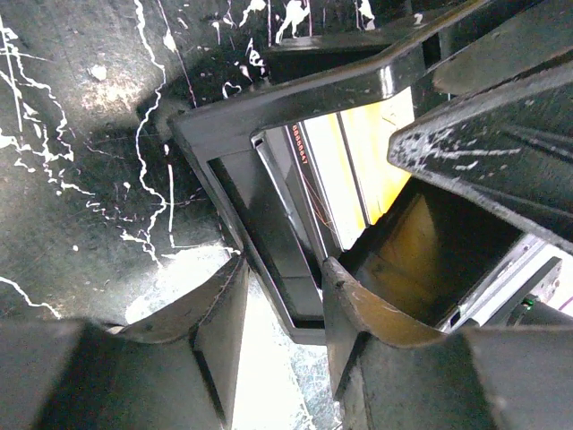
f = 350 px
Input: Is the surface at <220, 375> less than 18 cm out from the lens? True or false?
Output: true
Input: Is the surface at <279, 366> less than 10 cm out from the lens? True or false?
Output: false
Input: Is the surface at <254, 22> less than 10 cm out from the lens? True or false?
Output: false
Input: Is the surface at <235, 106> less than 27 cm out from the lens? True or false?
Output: true
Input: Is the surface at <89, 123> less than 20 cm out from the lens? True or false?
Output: true
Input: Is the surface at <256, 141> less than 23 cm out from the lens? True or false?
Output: true
